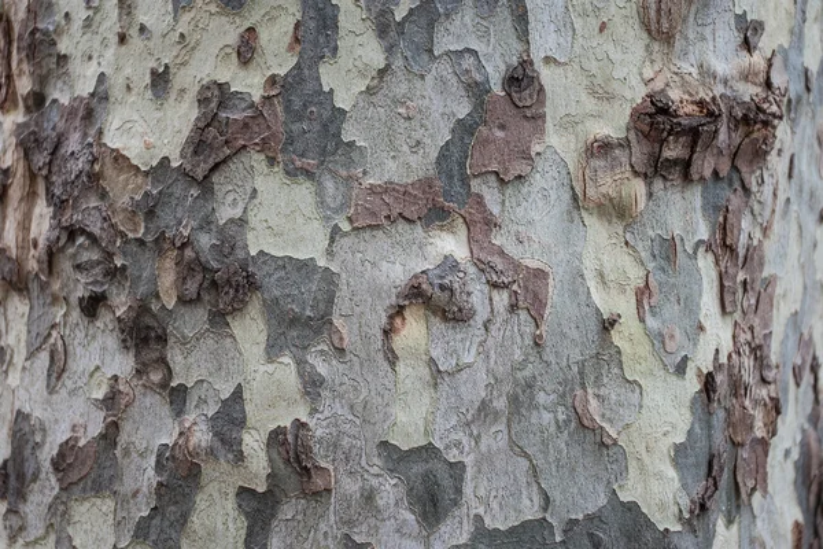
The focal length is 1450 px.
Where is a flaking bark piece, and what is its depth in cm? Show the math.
Location: (229, 128)
Endpoints: (181, 151), (279, 107)
Size in pixels = √((279 − 181)² + (151 − 107)²) = 107 px
Physical size ≈ 7.0 cm
Depth = focal length × physical size ÷ size in pixels = 1450 × 7.0 ÷ 107 = 94.9 cm
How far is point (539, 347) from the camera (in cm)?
94.1
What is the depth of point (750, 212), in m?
1.035
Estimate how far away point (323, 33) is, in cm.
94.5
